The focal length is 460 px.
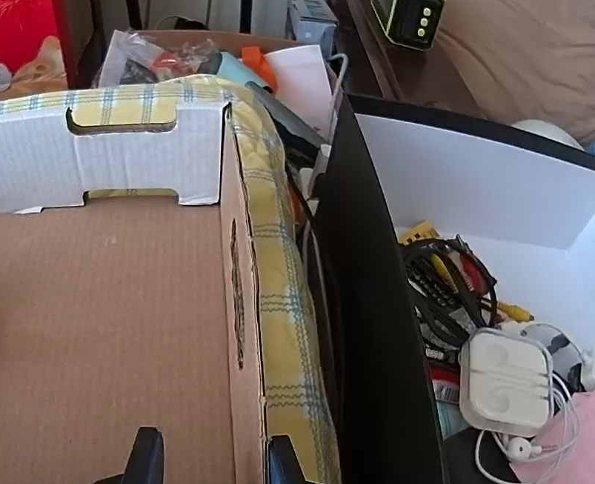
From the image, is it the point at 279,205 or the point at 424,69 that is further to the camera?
the point at 424,69

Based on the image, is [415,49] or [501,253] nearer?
[501,253]

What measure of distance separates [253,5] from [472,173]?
84.2 centimetres

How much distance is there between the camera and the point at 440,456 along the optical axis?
134 mm

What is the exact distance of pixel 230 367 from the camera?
0.588 feet

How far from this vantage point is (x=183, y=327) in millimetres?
192

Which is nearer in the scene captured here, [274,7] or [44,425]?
[44,425]

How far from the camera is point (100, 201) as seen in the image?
0.232 meters

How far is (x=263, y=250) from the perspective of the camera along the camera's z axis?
235 millimetres

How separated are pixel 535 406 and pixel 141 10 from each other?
897 mm

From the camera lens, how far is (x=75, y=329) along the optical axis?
0.180m

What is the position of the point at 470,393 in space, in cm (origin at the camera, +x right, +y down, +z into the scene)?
(10.1, 8.0, 23.5)

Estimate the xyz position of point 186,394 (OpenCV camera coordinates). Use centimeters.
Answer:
(-4.4, 6.1, 17.1)

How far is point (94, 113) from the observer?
0.974 feet

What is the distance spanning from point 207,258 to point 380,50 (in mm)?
401

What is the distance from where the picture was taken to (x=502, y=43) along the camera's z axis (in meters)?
0.695

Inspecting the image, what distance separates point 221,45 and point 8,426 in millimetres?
673
